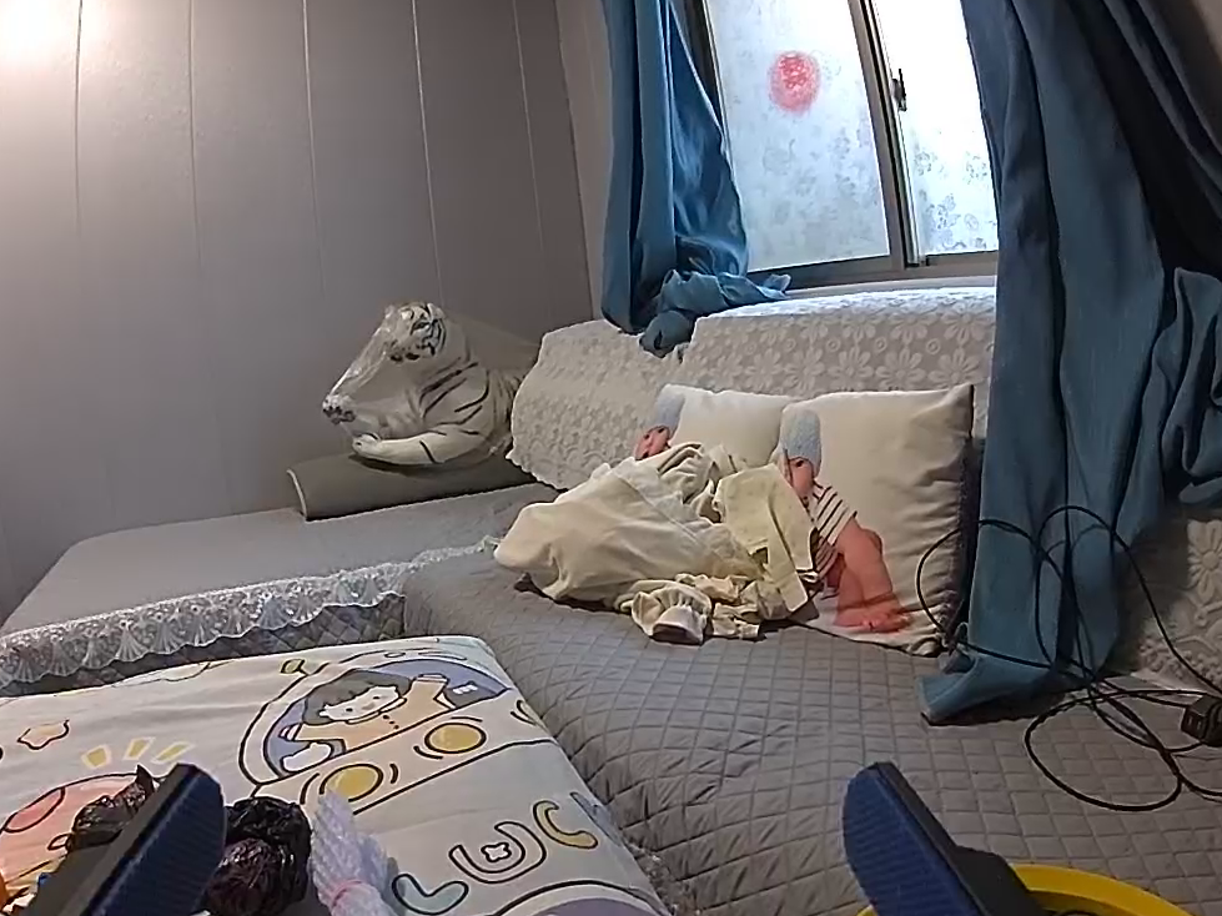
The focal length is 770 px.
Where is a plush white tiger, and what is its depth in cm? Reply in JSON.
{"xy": [416, 401], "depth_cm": 234.4}
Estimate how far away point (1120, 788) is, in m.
0.555
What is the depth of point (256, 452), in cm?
236.0
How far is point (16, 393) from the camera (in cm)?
199.2
